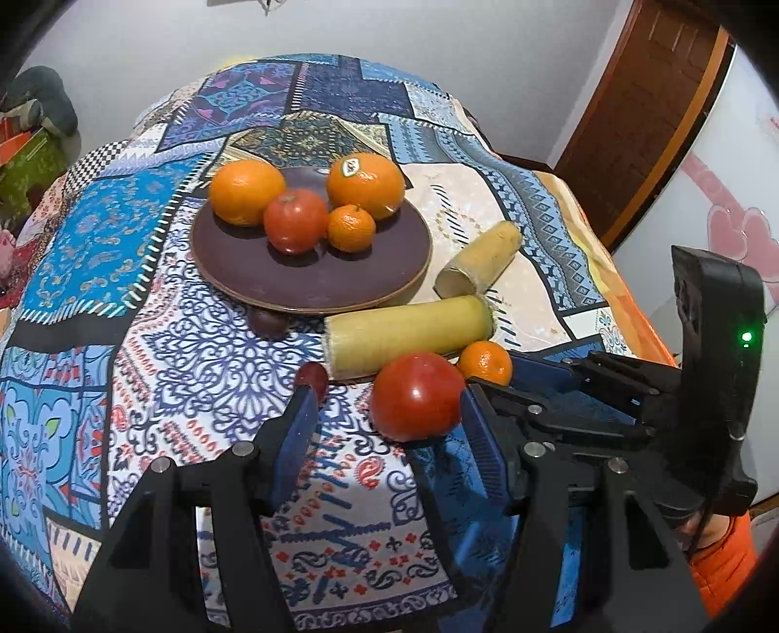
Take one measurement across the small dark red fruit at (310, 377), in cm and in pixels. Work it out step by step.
Actual size ≈ 1.7 cm
Edge pixels: (299, 369), (326, 389)
Size in pixels = √((326 − 299)² + (389 − 369)²) = 34 px
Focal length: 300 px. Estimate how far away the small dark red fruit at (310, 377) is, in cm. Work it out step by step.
Distance from the camera = focal length × actual size / size in pixels = 300 × 1.7 / 34 = 15.0 cm
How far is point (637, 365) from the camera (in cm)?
14.3
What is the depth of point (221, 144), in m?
0.303
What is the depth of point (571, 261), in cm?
27.8
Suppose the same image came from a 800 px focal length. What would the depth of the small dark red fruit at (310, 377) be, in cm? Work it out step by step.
Distance from the camera = focal length × actual size / size in pixels = 800 × 1.7 / 34 = 40.0 cm
